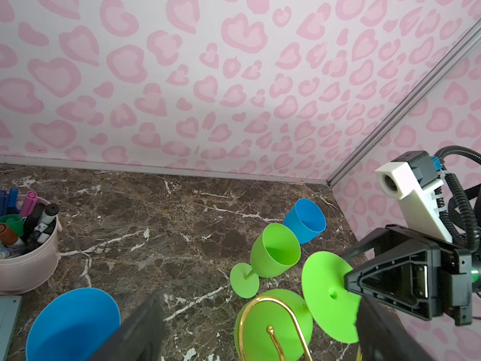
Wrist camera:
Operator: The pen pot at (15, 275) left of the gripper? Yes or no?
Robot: yes
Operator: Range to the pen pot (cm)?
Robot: 34.5 cm
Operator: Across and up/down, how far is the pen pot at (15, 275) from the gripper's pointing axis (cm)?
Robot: left by 33.3 cm and down by 19.4 cm
